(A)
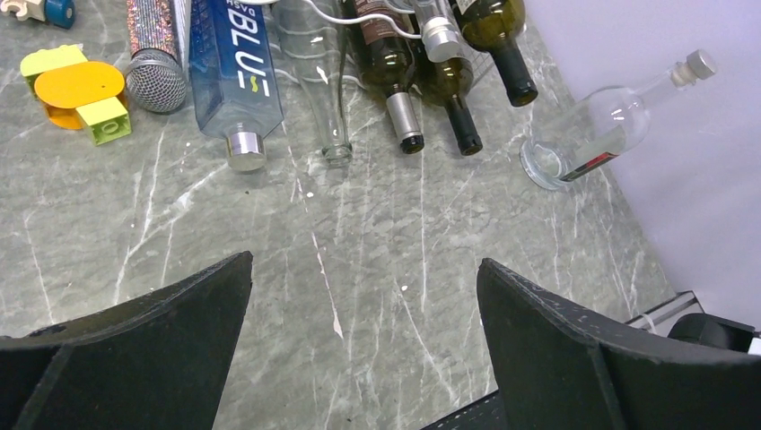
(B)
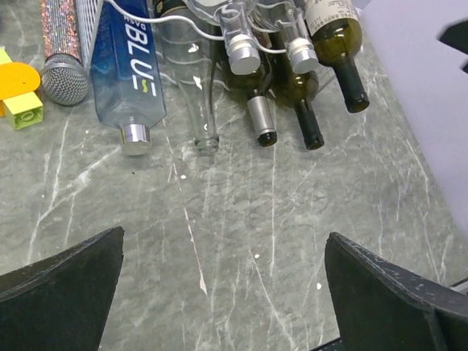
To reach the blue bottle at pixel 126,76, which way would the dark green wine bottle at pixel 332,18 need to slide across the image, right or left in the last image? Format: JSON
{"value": "left"}
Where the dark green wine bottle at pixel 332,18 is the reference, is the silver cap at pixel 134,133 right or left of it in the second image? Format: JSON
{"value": "left"}
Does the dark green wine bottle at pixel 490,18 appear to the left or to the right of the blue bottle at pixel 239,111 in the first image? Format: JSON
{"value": "right"}
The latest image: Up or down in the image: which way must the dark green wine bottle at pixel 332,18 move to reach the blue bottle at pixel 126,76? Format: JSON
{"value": "down"}
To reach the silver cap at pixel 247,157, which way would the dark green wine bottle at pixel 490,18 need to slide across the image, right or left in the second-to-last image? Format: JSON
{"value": "left"}
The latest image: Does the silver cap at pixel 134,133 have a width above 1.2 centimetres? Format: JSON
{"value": true}
